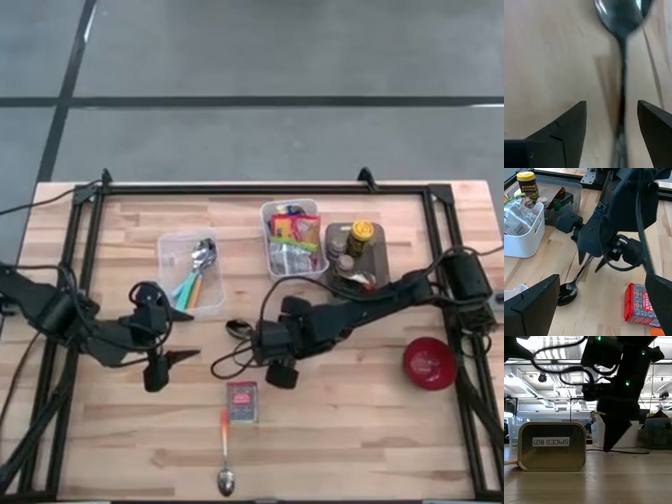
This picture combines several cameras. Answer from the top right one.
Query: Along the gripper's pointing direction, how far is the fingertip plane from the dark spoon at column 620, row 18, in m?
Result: roughly 0.030 meters
